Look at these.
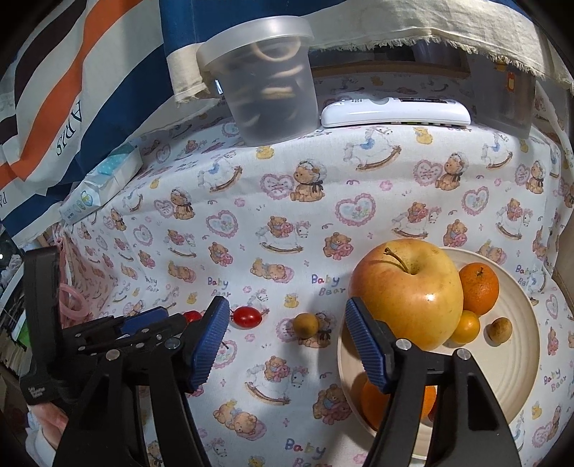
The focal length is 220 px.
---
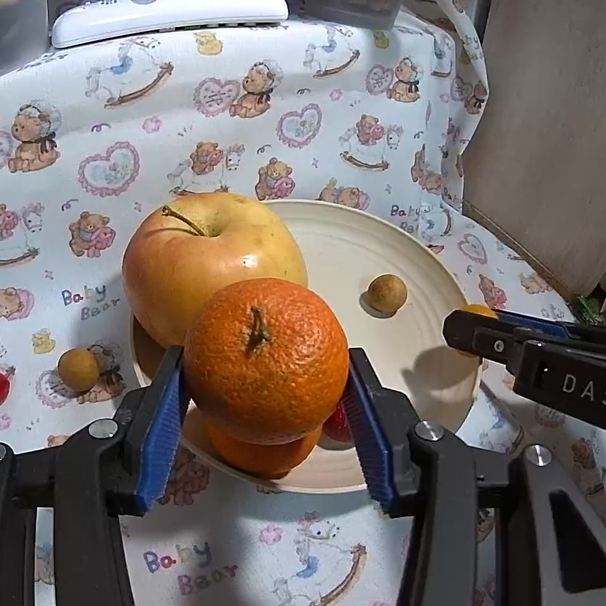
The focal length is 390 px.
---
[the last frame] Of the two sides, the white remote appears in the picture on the left.
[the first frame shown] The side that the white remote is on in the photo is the right.
